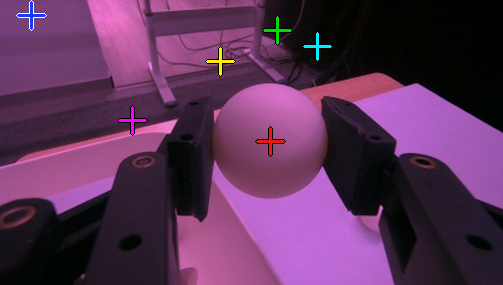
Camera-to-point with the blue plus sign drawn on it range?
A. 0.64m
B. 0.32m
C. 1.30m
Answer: C
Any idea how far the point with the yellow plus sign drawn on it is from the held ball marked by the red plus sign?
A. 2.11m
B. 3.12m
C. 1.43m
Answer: A
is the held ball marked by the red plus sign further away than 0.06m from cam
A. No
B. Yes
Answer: B
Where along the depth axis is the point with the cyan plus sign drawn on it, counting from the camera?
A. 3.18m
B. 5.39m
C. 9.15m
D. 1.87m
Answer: D
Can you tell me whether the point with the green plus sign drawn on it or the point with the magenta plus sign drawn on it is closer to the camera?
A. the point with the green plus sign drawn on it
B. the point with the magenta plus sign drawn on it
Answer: B
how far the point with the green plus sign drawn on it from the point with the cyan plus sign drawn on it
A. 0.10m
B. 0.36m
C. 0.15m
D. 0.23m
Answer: B
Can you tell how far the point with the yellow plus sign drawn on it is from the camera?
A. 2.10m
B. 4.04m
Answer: A
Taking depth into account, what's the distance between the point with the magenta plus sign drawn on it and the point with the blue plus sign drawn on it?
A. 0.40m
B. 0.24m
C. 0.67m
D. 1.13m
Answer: C
